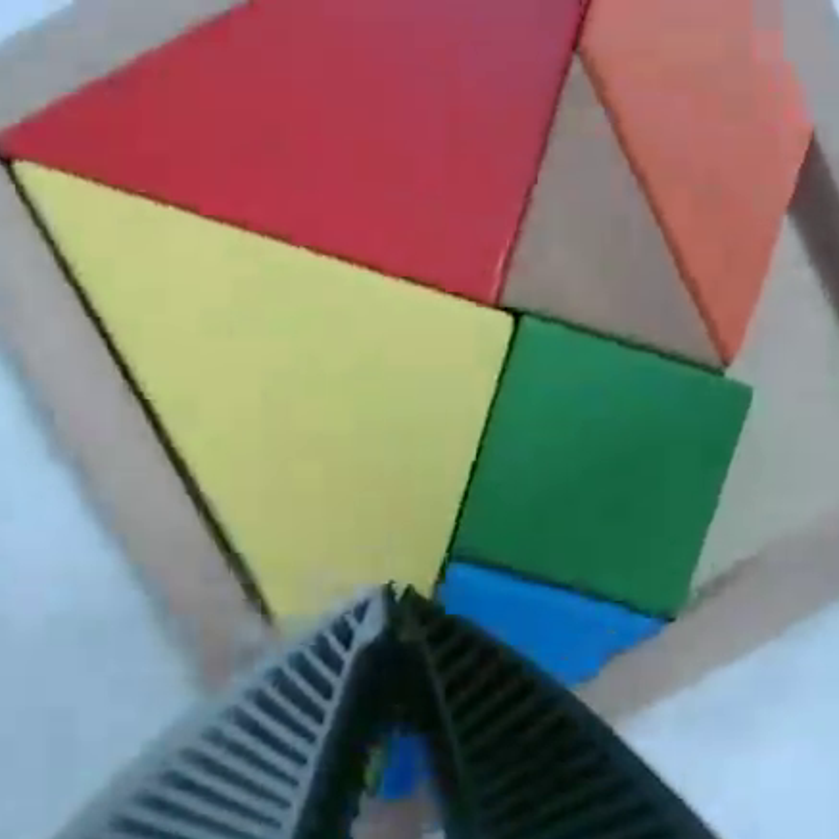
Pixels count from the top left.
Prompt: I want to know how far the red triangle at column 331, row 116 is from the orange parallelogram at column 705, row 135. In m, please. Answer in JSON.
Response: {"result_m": 0.048}

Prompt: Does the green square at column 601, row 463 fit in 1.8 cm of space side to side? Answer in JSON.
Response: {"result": false}

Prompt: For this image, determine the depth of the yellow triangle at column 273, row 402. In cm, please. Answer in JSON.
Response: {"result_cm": 11.2}

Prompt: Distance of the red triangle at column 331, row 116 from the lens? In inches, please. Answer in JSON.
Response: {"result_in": 4.3}

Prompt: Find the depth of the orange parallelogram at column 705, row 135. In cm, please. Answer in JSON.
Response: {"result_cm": 11.4}

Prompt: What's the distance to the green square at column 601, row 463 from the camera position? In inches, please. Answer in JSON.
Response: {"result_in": 4.6}

